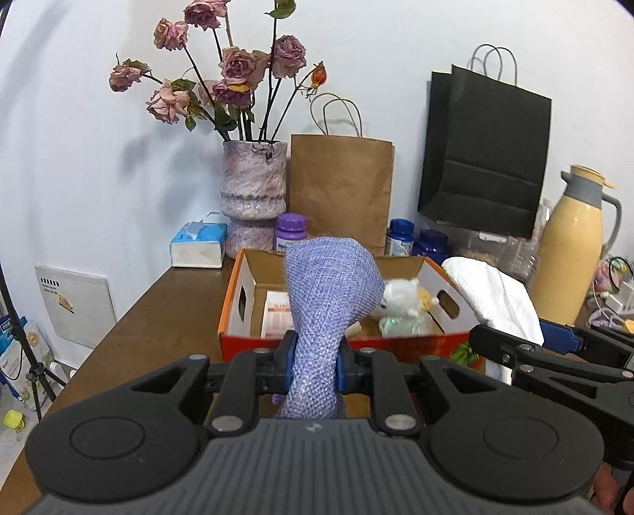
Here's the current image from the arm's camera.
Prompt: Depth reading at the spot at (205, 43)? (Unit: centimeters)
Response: Roughly 50.1 cm.

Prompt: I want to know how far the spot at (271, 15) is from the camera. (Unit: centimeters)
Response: It's about 28.7 cm away.

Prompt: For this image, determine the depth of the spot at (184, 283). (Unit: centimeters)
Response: I'd say 48.6 cm.

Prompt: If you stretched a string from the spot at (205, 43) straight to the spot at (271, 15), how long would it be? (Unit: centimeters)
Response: Best guess: 33.6 cm.

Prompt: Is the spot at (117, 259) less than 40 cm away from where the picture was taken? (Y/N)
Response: N.

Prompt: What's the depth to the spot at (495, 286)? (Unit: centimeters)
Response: Somewhere near 18.1 cm.

